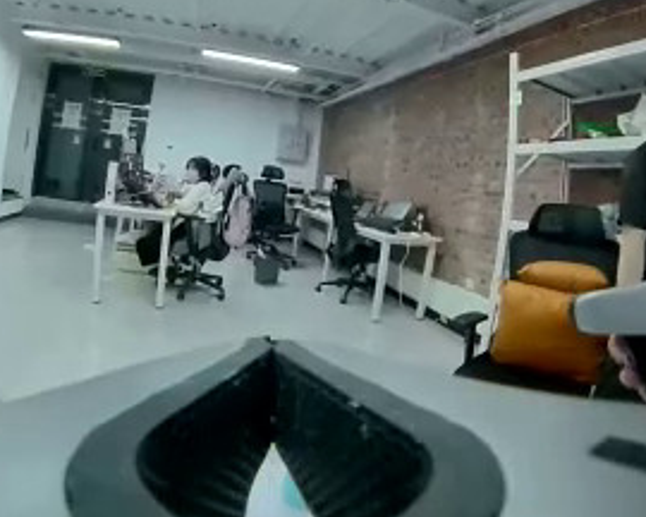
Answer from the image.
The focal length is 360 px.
From the camera's point of view, is pixel (573, 41) or pixel (307, 80) farther away?
Checking pixel (307, 80) against pixel (573, 41), the farther from the camera turns out to be pixel (307, 80).
Which of pixel (87, 187) and pixel (72, 341) is at the greater distance from the camera?
Of pixel (87, 187) and pixel (72, 341), the one sitting further away is pixel (87, 187).
How far is pixel (439, 293) from where the picture was taken? Round it.
In this image, the depth of pixel (439, 293) is roughly 3.4m.
How far from the camera would you say pixel (17, 195) is? Round it.
Pixel (17, 195) is at a depth of 4.1m.
Say the depth of pixel (556, 144). Round it.
The camera is separated from pixel (556, 144) by 1.7m.
